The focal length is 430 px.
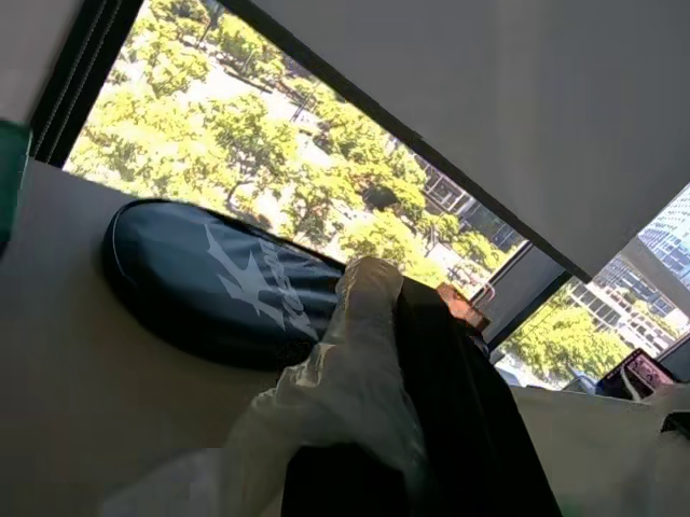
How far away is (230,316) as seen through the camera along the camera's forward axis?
0.389 meters

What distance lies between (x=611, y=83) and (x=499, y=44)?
28.5 cm

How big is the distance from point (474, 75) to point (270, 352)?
595mm

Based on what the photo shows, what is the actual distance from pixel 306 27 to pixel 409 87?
0.193 m

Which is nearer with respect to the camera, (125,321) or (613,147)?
(125,321)

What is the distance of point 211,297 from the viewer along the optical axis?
395 millimetres

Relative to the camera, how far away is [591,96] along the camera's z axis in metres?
0.822

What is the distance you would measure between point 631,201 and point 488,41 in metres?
0.610

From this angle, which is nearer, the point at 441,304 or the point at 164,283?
the point at 441,304

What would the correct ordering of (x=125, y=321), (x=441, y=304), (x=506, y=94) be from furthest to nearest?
(x=506, y=94), (x=125, y=321), (x=441, y=304)

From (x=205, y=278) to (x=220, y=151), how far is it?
1.884 feet

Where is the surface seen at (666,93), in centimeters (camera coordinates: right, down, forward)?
(66.9, -35.4, 87.4)

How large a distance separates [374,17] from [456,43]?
148mm

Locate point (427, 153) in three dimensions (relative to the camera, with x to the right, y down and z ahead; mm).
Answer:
(155, -203, 792)

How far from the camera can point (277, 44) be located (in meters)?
0.614

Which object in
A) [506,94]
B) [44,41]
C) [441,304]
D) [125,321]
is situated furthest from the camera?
[506,94]

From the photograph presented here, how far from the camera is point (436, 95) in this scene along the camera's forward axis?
0.724 m

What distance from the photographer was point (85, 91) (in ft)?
1.998

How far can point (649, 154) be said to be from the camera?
3.142 feet

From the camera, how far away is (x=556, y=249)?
3.432 feet

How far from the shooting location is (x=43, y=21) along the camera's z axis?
53.3 cm

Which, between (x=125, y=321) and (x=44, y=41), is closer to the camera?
(x=125, y=321)

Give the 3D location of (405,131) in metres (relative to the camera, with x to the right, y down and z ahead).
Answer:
(0.110, -0.232, 0.756)
